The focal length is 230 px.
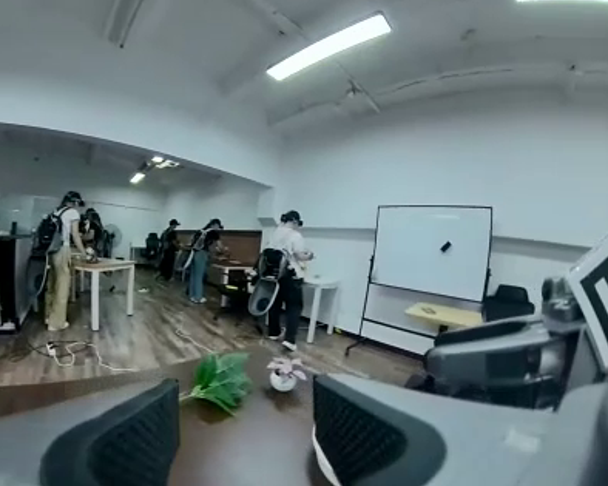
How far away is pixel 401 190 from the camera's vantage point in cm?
274.2

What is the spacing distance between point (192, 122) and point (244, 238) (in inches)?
88.58

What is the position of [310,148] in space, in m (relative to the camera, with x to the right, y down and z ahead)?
(0.142, -1.452, 3.561)

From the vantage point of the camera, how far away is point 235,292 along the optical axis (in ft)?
10.10

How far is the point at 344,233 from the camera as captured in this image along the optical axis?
10.465 ft

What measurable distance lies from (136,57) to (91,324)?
318.9 centimetres

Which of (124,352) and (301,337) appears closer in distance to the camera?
(124,352)

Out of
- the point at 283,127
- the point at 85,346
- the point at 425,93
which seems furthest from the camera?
the point at 283,127

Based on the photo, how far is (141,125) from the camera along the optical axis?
6.907ft

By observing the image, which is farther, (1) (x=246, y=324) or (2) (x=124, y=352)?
(1) (x=246, y=324)

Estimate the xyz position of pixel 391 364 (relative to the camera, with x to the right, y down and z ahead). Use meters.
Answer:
(0.959, 1.242, 2.280)

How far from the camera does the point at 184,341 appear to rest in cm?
206.2

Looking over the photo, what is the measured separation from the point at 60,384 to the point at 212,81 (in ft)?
12.07

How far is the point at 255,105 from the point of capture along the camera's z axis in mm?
3364

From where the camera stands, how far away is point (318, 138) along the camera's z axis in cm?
350.2

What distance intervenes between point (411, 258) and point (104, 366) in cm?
303.8

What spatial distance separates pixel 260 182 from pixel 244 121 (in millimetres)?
976

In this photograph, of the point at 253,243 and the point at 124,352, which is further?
the point at 253,243

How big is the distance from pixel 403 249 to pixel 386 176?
925mm

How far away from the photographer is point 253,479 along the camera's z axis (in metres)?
0.24

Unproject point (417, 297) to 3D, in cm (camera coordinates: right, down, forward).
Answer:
(125.8, 56.5, 250.8)

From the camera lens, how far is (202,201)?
209.88 inches

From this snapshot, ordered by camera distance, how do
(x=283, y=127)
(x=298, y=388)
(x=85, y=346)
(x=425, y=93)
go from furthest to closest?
(x=283, y=127) > (x=425, y=93) > (x=85, y=346) > (x=298, y=388)
